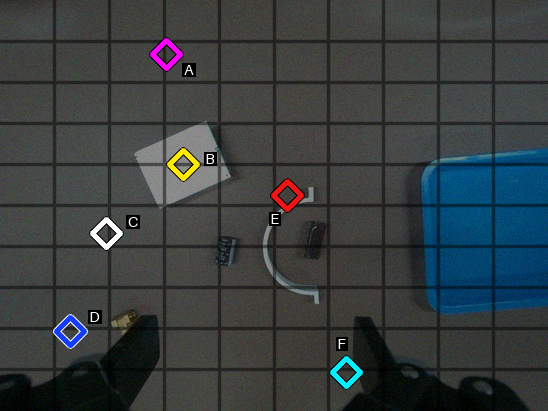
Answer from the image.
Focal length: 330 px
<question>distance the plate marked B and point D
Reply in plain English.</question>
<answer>The actual distance between the plate marked B and point D is close to 376 mm.</answer>
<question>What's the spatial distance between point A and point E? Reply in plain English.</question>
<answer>Point A and point E sit about 315 mm from each other.</answer>
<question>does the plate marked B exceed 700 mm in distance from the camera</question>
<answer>No.</answer>
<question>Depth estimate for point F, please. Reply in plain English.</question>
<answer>The scene depth at point F is 601 mm.</answer>
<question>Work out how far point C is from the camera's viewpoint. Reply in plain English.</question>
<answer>The distance from the camera to point C is 583 mm.</answer>
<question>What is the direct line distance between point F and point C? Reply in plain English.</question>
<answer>The Euclidean distance from point F to point C measures 498 mm.</answer>
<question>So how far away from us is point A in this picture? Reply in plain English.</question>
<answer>In this image, the depth of point A is roughly 558 mm.</answer>
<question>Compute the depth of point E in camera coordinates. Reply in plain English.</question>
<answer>The scene depth at point E is 576 mm.</answer>
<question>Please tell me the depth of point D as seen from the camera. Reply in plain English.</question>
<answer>The z-distance from the camera to point D is 598 mm.</answer>
